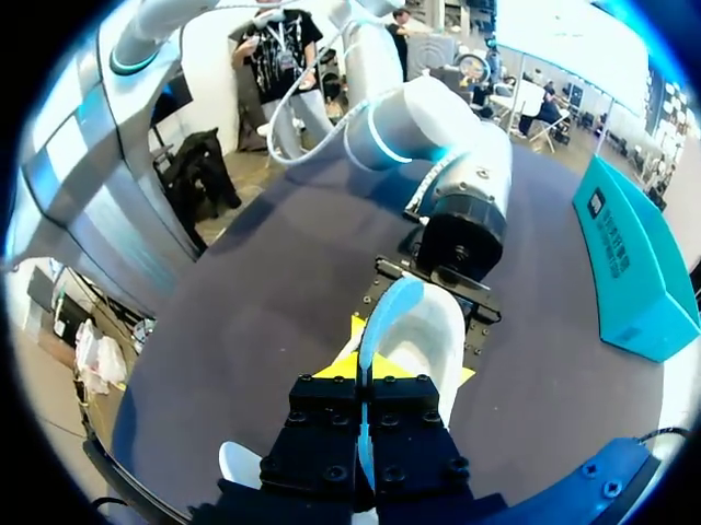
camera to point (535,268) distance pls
27.3 cm
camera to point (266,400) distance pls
19.7 cm
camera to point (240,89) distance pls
183.3 cm
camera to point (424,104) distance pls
20.9 cm
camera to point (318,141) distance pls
142.5 cm
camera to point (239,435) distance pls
17.0 cm
